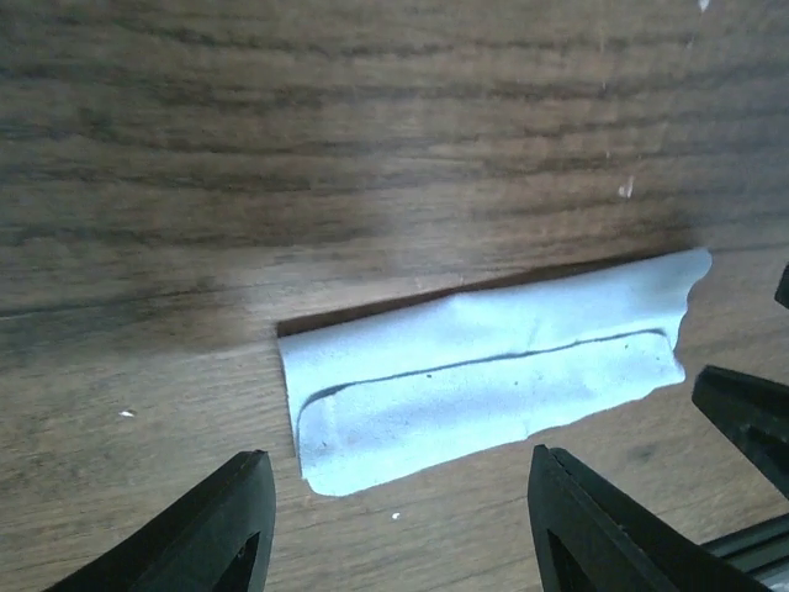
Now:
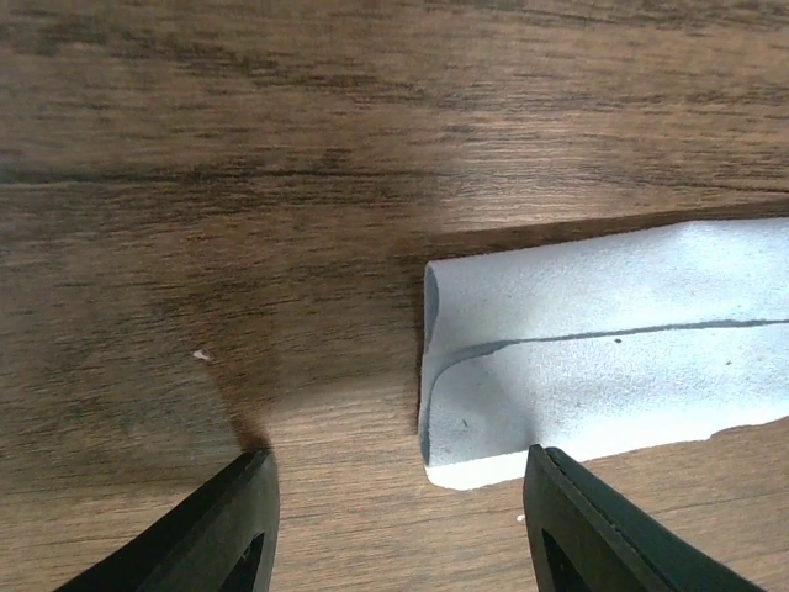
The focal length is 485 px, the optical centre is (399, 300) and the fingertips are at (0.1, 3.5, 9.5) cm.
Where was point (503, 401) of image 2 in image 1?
[350, 426]
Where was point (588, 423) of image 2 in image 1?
[417, 436]
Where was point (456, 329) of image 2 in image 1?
[304, 381]
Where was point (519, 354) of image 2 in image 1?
[357, 392]
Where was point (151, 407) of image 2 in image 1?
[93, 454]
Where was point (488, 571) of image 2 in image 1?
[380, 564]
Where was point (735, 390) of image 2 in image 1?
[525, 401]
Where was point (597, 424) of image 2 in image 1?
[425, 436]
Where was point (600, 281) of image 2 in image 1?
[401, 339]
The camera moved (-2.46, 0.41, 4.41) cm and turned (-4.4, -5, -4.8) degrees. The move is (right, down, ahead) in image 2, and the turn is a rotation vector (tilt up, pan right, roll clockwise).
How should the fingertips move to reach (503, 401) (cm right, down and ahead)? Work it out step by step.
Match in image 1: (350, 426)
Lens distortion: small
Without the rotation = (350, 426) rotated by (4.4, 5, 4.8) degrees = (384, 384)
Shift in x = 384 - 503 = -119 px
Pixels from centre = 384 - 399 = -15 px
Depth = (focal length · move right - pixels from centre · move ahead) / shift = (485 · (-2.46) - (-15) · 4.41) / (-119) = (-1193.1 - (-66.15)) / (-119) = -1126.95 / (-119) = 9.5 cm
Right of the camera = (x - centre x) · depth / focal length = (503 - 399) · 9.5 / 485 = 2.0 cm
Down from the camera = (y - centre y) · depth / focal length = (401 - 300) · 9.5 / 485 = 2.0 cm
From the fingertips = (right, down, depth) - fingertips = (2.0, 2.0, 9.5) - (0.1, 3.5, 9.5) = (1.9, -1.5, 0.0) cm
Would the fingertips close on that exact spot? maybe
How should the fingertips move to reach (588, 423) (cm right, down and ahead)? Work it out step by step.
Match in image 1: (417, 436)
Lens distortion: small
Without the rotation = (417, 436) rotated by (4.4, 5, 4.8) degrees = (449, 400)
Shift in x = 449 - 588 = -139 px
Pixels from centre = 449 - 399 = 50 px
Depth = (focal length · move right - pixels from centre · move ahead) / shift = (485 · (-2.46) - 50 · 4.41) / (-139) = (-1193.1 - 220.5) / (-139) = -1413.6 / (-139) = 10.2 cm
Right of the camera = (x - centre x) · depth / focal length = (588 - 399) · 10.2 / 485 = 4.0 cm
Down from the camera = (y - centre y) · depth / focal length = (423 - 300) · 10.2 / 485 = 2.6 cm
From the fingertips = (right, down, depth) - fingertips = (4.0, 2.6, 10.2) - (0.1, 3.5, 9.5) = (3.9, -0.9, 0.7) cm
Would the fingertips close on that exact spot? maybe
